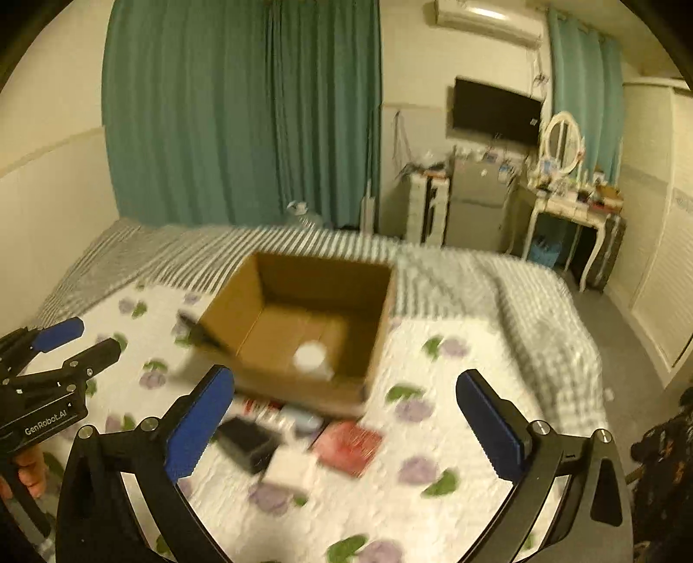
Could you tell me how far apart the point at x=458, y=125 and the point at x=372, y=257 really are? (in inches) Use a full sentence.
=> From the point at x=458, y=125 to the point at x=372, y=257 it is 69.8 inches.
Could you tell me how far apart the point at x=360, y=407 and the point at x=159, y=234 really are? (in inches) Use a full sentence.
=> From the point at x=360, y=407 to the point at x=159, y=234 it is 33.1 inches.
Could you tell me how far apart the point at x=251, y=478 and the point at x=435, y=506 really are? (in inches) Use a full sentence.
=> From the point at x=251, y=478 to the point at x=435, y=506 it is 7.9 inches.
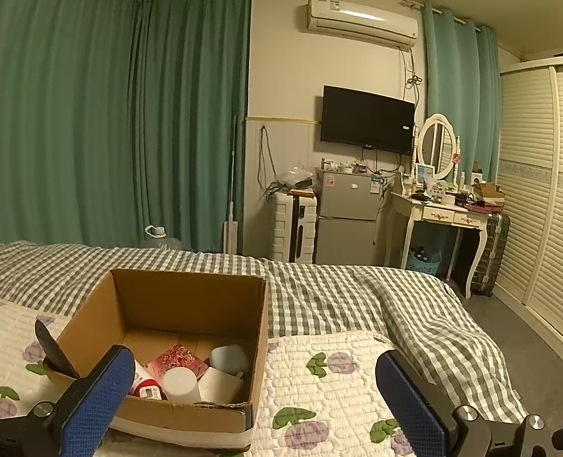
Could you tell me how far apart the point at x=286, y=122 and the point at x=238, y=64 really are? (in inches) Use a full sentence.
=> From the point at x=286, y=122 to the point at x=238, y=64 it is 24.7 inches.
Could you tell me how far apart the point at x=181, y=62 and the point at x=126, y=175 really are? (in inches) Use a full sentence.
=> From the point at x=181, y=62 to the point at x=126, y=175 it is 40.9 inches.
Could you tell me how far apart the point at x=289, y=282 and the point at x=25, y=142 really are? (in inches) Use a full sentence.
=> From the point at x=289, y=282 to the point at x=25, y=142 it is 54.7 inches.
